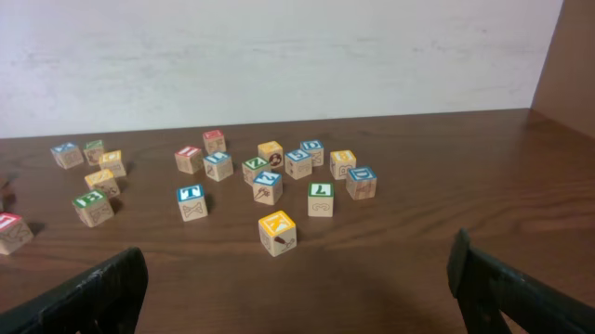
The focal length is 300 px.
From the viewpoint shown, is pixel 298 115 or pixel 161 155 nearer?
pixel 161 155

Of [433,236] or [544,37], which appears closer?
[433,236]

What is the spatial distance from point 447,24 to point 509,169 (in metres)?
0.297

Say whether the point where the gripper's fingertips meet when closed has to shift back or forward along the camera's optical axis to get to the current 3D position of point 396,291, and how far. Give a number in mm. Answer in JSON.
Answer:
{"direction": "forward", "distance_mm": 179}

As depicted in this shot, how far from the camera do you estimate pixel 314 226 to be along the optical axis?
35.1 centimetres

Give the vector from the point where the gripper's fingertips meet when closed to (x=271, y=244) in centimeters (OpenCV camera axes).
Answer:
(-2.4, 4.5, 21.2)

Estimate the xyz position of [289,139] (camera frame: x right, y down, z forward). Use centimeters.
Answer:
(-0.9, -4.8, 55.0)

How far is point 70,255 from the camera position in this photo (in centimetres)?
32.7

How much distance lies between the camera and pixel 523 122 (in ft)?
1.931

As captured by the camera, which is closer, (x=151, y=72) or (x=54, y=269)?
(x=54, y=269)

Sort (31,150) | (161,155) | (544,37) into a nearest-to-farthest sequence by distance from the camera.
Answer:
(161,155) → (31,150) → (544,37)

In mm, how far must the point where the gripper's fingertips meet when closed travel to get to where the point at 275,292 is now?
202

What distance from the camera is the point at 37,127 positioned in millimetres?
586

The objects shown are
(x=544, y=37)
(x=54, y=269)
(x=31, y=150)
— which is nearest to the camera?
(x=54, y=269)

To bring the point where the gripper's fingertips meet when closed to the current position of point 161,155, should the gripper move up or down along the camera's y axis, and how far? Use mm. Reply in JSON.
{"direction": "up", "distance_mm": 53}

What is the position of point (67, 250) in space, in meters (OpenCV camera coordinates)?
(-0.254, 0.094, 0.334)

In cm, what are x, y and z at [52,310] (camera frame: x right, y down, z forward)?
(-4.9, 2.9, 6.1)

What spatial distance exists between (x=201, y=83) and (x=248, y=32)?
13.0 cm

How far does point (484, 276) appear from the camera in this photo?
0.079m

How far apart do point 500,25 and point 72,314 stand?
29.08 inches

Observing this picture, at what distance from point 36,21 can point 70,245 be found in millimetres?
409

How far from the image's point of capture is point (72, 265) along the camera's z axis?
316mm

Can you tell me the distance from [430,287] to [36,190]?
1.751 feet

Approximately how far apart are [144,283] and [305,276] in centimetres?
21.9

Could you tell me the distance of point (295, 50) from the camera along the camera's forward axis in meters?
0.557

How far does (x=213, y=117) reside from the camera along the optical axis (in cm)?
60.6

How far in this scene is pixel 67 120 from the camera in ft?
1.914
